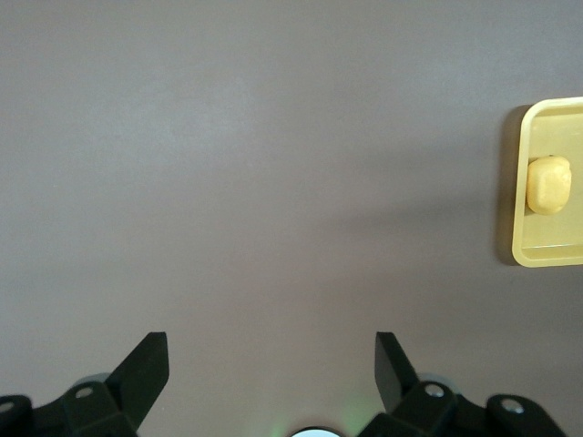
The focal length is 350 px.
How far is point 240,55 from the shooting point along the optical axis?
0.532 meters

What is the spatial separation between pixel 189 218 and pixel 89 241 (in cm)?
18.5

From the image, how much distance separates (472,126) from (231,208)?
0.400m

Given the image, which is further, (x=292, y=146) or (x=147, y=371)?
(x=292, y=146)

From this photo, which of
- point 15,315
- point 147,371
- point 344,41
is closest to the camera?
point 147,371

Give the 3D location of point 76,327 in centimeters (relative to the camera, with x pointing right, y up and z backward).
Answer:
(-40.4, -19.4, -64.7)

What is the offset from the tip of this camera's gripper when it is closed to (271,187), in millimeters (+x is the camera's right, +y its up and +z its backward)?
(-27, 119, -409)

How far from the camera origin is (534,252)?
572 millimetres

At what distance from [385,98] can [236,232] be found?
0.318m

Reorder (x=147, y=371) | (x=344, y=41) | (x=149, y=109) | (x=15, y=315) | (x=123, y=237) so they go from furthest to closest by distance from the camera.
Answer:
(x=15, y=315) → (x=123, y=237) → (x=149, y=109) → (x=344, y=41) → (x=147, y=371)

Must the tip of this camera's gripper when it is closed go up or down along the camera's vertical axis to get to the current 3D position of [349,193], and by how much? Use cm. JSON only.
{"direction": "up", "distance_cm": 10.9}

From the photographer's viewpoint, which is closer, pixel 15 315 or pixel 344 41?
pixel 344 41

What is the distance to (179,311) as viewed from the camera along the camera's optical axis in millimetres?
630

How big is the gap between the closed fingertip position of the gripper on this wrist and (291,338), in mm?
489

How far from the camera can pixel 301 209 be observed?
580 millimetres

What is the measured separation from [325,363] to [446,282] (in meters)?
0.257

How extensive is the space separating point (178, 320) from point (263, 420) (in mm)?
255

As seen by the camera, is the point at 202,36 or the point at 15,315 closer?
the point at 202,36

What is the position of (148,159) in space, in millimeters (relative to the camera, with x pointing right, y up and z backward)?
(-238, 102, -573)

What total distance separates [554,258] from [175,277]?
630mm

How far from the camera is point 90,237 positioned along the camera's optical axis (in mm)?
607

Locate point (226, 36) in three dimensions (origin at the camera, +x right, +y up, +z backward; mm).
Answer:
(-102, 279, -527)

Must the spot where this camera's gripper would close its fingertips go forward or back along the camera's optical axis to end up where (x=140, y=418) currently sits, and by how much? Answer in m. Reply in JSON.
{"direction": "back", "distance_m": 0.040}

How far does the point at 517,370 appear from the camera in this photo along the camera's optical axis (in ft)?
2.048

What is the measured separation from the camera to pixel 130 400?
4.67 inches

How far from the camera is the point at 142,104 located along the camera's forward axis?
1.818ft

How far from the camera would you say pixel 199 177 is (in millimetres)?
576
